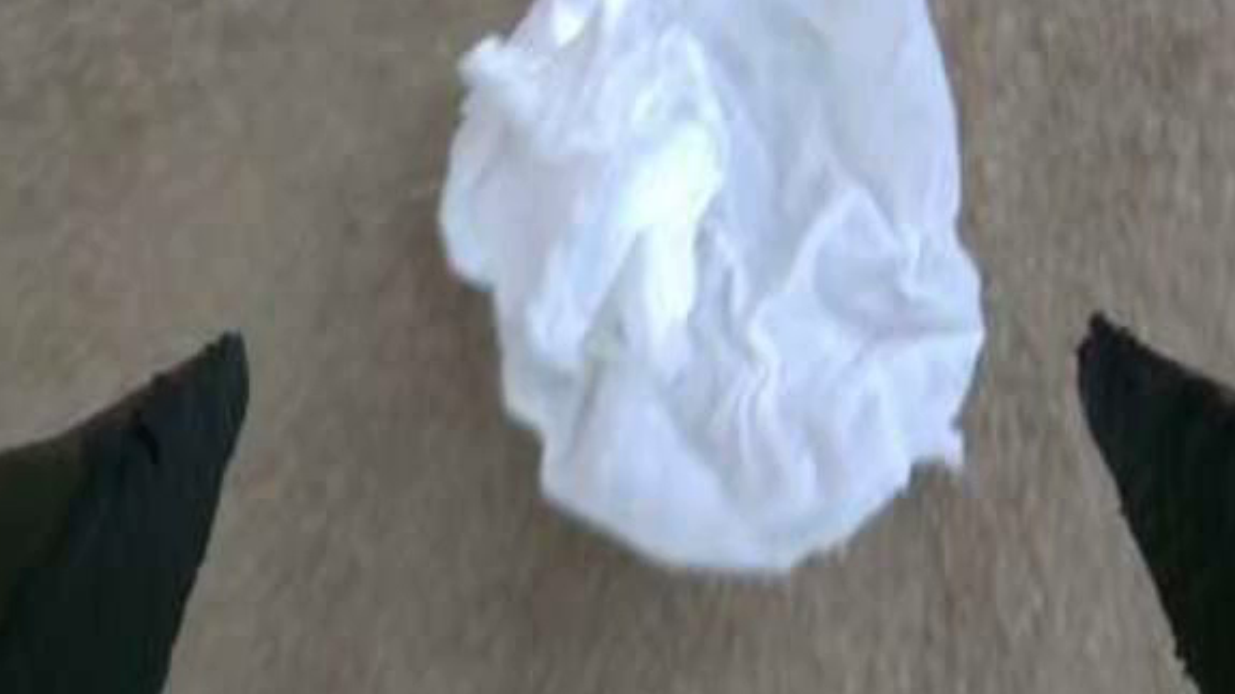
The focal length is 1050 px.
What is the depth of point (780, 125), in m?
0.171
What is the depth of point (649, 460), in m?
0.162
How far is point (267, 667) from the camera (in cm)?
18.0
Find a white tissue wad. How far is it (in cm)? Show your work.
Pixel: (703, 192)
Endpoints: (440, 204), (948, 86)
Size in the image = √((948 - 440)² + (204 - 86)²) = 522 px
Actual size ≈ 8.4 cm
Depth = focal length · actual size / size in the image = 1050 · 8.4 / 522 = 16.9 cm
